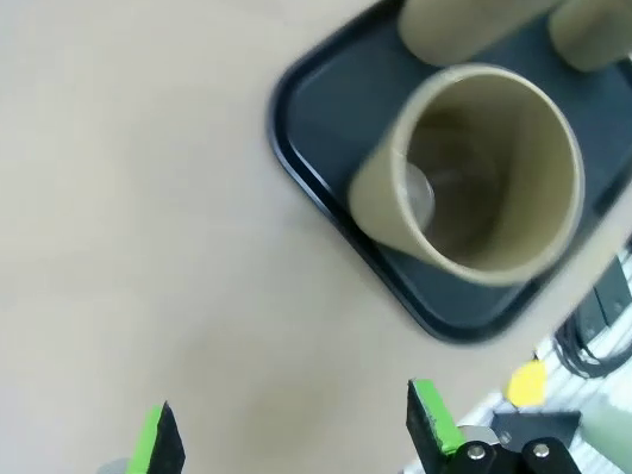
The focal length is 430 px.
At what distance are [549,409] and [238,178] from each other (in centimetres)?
49.8

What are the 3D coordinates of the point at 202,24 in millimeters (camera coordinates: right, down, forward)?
(-82, -157, 285)

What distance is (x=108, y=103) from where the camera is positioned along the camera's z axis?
0.28 metres

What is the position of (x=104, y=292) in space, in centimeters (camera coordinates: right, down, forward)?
(-15.0, 3.9, 28.0)

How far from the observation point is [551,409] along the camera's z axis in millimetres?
492

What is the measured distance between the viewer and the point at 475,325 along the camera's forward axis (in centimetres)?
30.9

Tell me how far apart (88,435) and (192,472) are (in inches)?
3.43

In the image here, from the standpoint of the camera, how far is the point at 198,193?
0.29 m

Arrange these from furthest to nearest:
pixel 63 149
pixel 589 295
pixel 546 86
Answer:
1. pixel 589 295
2. pixel 546 86
3. pixel 63 149

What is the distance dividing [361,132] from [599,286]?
0.40 m

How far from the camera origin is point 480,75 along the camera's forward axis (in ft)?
0.50

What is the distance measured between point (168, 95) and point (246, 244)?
0.12 m

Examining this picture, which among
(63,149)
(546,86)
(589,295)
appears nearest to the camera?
(63,149)

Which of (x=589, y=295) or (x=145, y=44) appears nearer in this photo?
(x=145, y=44)

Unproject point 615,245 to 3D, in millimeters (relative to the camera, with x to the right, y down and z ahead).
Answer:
(282, 7, 338)

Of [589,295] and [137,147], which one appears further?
[589,295]

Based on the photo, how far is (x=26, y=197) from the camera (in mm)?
270

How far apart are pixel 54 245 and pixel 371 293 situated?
0.768 ft

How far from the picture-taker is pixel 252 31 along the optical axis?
29.0 cm

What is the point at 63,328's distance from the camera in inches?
10.88

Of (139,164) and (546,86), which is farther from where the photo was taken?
(546,86)

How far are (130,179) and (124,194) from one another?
1.2 centimetres

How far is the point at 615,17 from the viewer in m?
0.23
